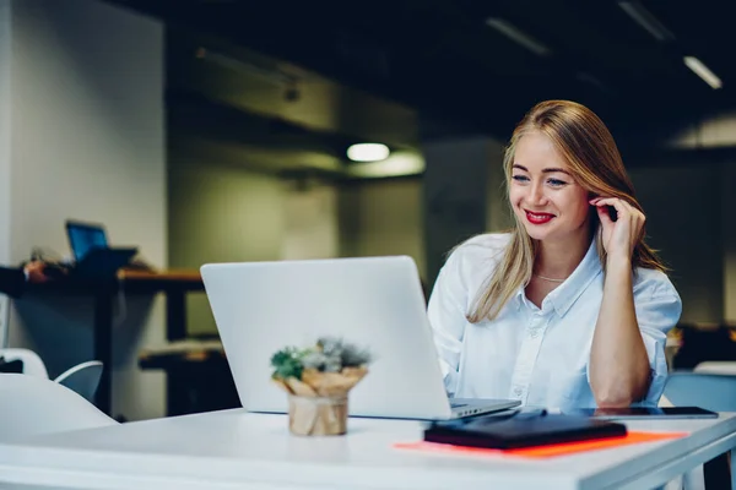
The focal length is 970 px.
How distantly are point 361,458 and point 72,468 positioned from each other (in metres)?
0.37

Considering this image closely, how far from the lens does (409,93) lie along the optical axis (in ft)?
25.1

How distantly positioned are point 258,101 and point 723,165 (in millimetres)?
5382

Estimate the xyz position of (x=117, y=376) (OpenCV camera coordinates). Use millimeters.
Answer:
(-1612, 847, 6262)

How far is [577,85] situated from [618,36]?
161 cm

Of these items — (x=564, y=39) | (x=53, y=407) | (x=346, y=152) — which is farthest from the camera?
(x=346, y=152)

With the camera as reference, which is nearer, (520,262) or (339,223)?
(520,262)

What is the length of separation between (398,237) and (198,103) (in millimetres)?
4950

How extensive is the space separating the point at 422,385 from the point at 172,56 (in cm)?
732

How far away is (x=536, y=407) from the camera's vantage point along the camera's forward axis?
1.71 m

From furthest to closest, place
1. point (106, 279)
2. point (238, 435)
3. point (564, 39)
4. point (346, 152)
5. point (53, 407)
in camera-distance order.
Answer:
point (346, 152), point (564, 39), point (106, 279), point (53, 407), point (238, 435)

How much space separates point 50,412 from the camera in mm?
1775

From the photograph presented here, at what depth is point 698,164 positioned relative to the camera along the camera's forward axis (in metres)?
10.4

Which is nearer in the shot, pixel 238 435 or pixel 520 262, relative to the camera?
pixel 238 435

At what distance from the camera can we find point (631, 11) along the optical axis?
7.01 meters

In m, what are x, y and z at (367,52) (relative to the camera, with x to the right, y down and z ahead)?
(0.00, -1.47, 7.40)

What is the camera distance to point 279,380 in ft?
4.09

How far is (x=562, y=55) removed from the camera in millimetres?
8492

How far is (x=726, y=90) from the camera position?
934 cm

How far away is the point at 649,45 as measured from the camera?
26.6 ft

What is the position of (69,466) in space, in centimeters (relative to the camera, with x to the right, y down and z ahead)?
(-36, 27, 119)

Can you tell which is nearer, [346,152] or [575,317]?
[575,317]

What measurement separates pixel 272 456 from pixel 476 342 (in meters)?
1.02
